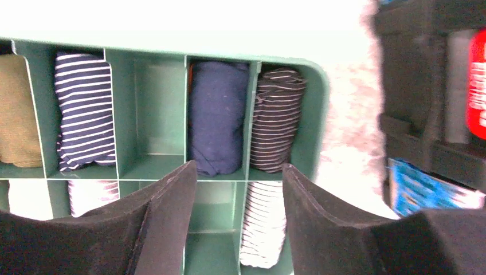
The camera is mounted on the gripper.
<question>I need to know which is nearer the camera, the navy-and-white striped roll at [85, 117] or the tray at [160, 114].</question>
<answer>The navy-and-white striped roll.</answer>
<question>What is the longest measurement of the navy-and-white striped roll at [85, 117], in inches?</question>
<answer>Approximately 3.8in.</answer>
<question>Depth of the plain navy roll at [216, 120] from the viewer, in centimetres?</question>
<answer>Approximately 23.3cm.</answer>
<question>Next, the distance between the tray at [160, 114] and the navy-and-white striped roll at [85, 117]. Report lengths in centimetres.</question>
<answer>Approximately 7.8cm.</answer>
